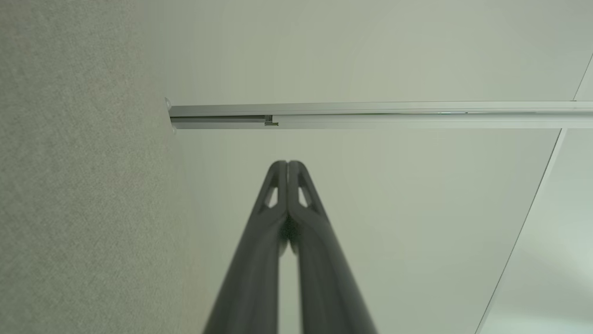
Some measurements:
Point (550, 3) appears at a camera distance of 603 millimeters.
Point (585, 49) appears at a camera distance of 659 millimeters.
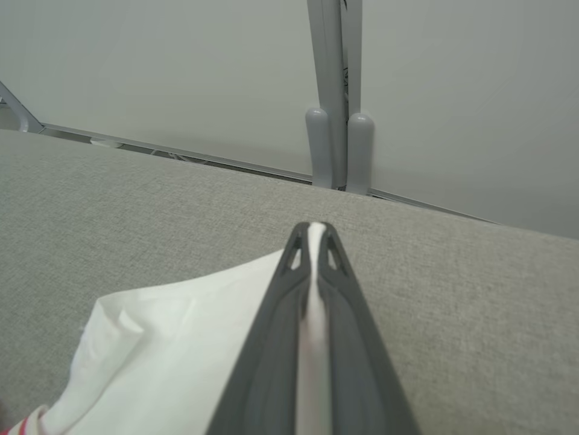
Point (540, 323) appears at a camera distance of 148 millimeters.
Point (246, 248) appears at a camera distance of 203 millimeters.
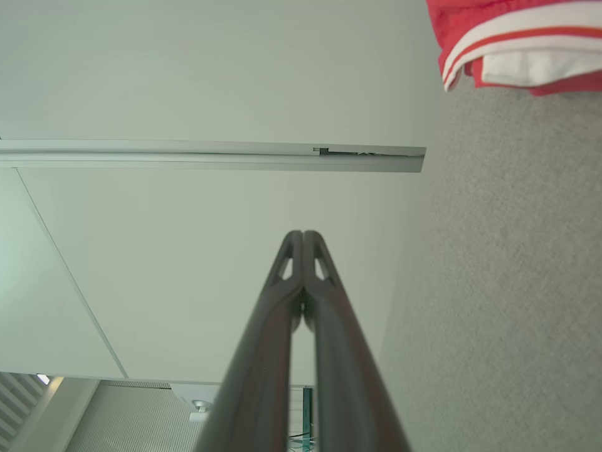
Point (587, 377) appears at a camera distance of 145 millimeters.
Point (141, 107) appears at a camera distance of 669 millimeters.
